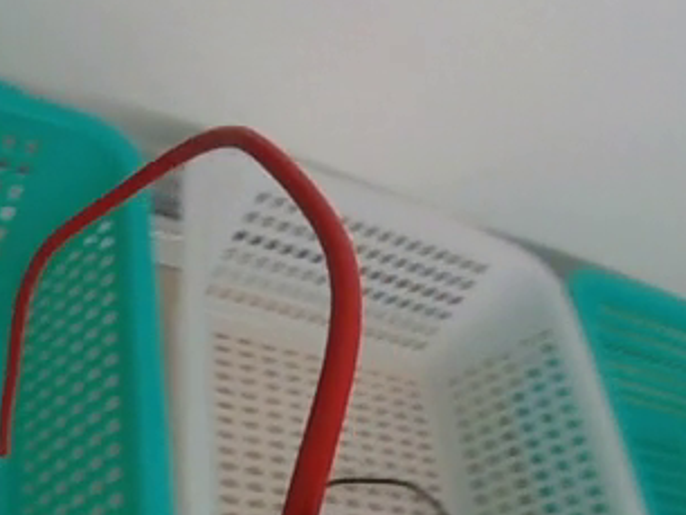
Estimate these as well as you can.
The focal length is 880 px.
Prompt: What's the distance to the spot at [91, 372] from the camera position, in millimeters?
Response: Looks like 376 mm.

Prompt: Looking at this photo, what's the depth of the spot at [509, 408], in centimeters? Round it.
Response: It's about 55 cm away.

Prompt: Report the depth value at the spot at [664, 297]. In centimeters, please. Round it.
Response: Its depth is about 64 cm.

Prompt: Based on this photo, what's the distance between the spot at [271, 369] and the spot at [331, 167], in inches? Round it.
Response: Around 7 in, point to point.

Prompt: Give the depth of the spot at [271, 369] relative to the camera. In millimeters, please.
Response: 524 mm, roughly.

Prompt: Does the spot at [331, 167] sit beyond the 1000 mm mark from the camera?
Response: no

